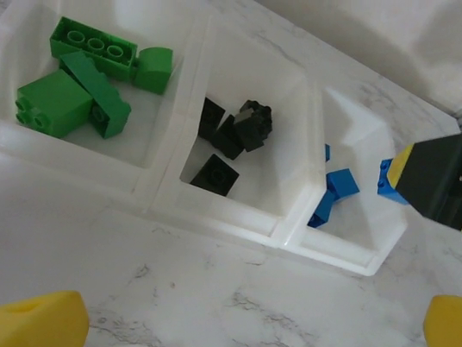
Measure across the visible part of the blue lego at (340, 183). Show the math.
True size ≈ 3.1 cm
Opposite edges: (335, 171), (346, 196)
Size in the image = √((346 - 335)² + (196 - 171)²) = 27 px
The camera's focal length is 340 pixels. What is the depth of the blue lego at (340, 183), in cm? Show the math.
Depth = focal length · true size / size in the image = 340 · 3.1 / 27 = 39.0 cm
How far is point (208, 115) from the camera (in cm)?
33.1
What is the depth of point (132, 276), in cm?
25.9
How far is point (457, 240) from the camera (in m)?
0.540
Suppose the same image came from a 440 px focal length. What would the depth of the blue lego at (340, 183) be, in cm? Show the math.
Depth = focal length · true size / size in the image = 440 · 3.1 / 27 = 50.5 cm
